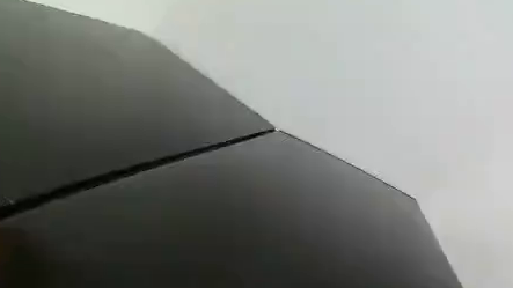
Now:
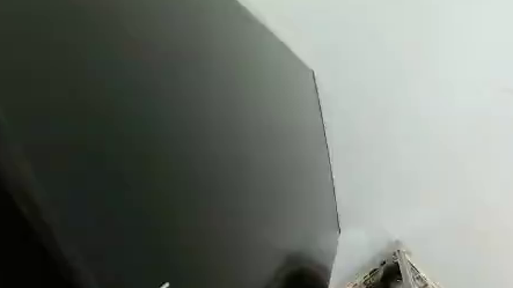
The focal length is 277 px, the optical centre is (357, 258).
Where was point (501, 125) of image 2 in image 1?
[466, 152]
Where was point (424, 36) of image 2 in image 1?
[380, 86]
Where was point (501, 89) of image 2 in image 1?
[461, 121]
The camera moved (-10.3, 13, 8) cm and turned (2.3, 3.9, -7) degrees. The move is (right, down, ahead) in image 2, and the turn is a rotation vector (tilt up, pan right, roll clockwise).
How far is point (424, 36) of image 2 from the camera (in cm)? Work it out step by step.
Match in image 1: (380, 86)
Lens distortion: small
With the camera's turn undone = (380, 86) rotated by (-2.3, -3.9, 7) degrees = (380, 105)
Disparity in y = 105 − 36 = 69 px
Pixels from centre = 105 − 258 = -153 px
Depth = (focal length × move down − pixels from centre × move ahead) / disparity = (277 × 13 − (-153) × 8) / 69 = (3601 − (-1224)) / 69 = 4825 / 69 = 69.9 cm
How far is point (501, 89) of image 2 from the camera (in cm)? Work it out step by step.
Match in image 1: (461, 121)
Lens distortion: small
With the camera's turn undone = (461, 121) rotated by (-2.3, -3.9, 7) degrees = (453, 150)
Disparity in y = 150 − 89 = 61 px
Pixels from centre = 150 − 258 = -108 px
Depth = (focal length × move down − pixels from centre × move ahead) / disparity = (277 × 13 − (-108) × 8) / 61 = (3601 − (-864)) / 61 = 4465 / 61 = 73.2 cm
